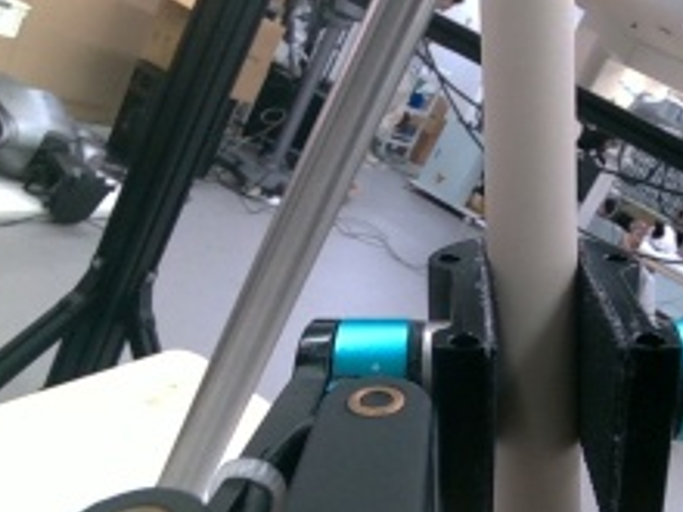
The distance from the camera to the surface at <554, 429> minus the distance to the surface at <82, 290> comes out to -1.19 m.
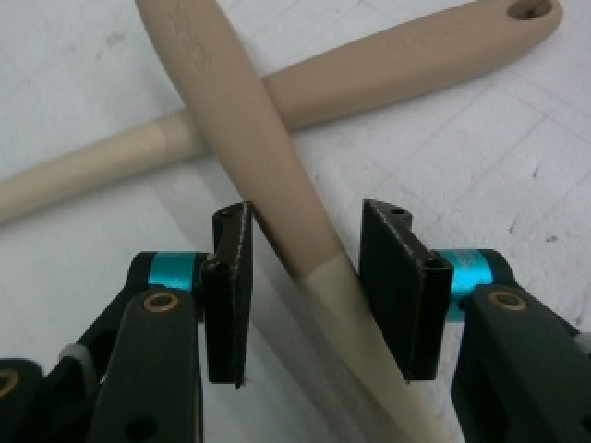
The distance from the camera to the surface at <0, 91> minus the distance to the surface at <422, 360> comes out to 0.09 m.
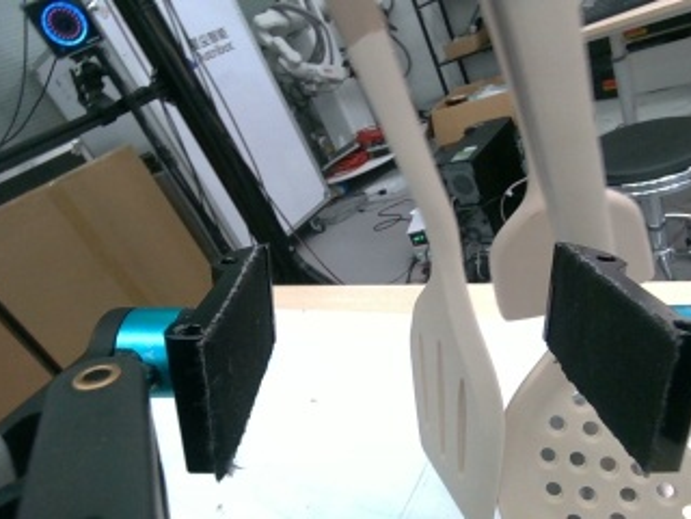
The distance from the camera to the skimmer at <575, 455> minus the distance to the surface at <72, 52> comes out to -0.99 m.
